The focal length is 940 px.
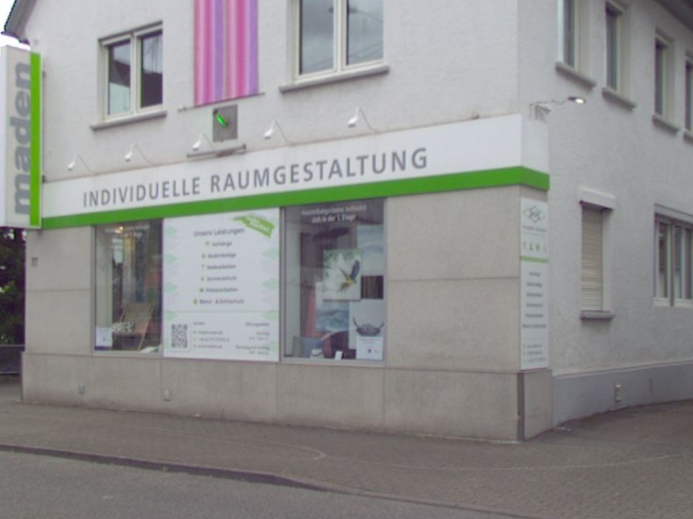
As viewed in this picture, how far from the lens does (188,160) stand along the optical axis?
14.5m

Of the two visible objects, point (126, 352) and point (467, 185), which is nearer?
point (467, 185)

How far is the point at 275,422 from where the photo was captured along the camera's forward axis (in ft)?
43.0

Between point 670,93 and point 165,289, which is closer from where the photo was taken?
point 165,289

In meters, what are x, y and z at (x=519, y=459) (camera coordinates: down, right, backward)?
(2.08, 1.82, -10.05)

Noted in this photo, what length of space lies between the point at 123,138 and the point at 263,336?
173 inches

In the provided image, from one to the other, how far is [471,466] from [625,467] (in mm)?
1513

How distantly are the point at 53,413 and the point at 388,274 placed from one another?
6351 mm

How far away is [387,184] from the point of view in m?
12.3

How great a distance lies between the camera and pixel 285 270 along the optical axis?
13.3 metres

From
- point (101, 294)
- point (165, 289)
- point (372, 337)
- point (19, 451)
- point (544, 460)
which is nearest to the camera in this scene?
point (544, 460)

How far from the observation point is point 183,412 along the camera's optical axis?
1418 centimetres

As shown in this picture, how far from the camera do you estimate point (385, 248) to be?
1284cm

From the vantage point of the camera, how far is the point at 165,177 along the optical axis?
48.1 feet

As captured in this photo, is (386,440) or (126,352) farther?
(126,352)

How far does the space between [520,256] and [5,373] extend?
13986 mm

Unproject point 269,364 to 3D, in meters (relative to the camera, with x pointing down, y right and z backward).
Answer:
(1.47, -1.11, -13.25)

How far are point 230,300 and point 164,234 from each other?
10.5 feet

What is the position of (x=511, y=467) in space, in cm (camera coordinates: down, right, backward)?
(208, 168, -969)

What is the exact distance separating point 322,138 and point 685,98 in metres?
7.43

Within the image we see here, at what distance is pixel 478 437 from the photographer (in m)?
11.4

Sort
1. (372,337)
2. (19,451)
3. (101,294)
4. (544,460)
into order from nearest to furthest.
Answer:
(544,460) → (19,451) → (372,337) → (101,294)

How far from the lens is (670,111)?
54.2 ft
